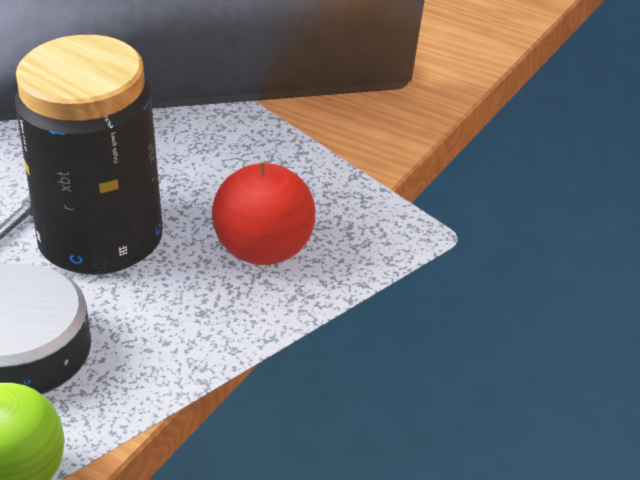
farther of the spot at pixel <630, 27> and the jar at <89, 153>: the spot at pixel <630, 27>
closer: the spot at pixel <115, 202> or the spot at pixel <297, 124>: the spot at pixel <115, 202>
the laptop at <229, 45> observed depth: 1008 millimetres
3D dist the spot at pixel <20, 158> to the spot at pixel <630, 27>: 1610 millimetres
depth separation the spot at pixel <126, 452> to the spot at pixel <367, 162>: 204 millimetres
